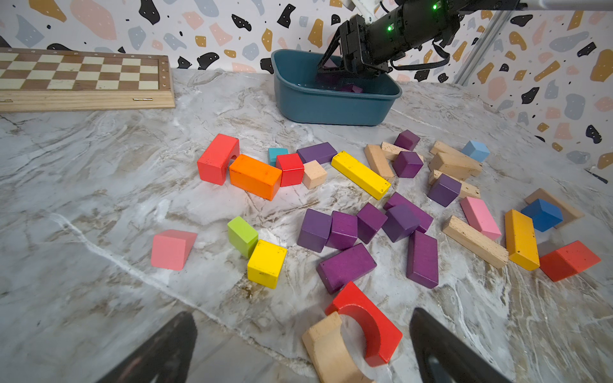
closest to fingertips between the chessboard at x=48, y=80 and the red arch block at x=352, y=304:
the red arch block
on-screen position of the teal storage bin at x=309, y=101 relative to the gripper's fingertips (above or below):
above
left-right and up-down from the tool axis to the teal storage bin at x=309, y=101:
right by 1.1 centimeters / up by 6.0 centimeters
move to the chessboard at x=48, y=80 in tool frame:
left by 33.3 centimeters / up by 9.0 centimeters / forward by 25.4 centimeters
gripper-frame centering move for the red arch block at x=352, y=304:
right by 4.2 centimeters / down by 7.0 centimeters
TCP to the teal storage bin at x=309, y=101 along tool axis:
32.2 centimeters
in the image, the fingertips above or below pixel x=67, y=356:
above
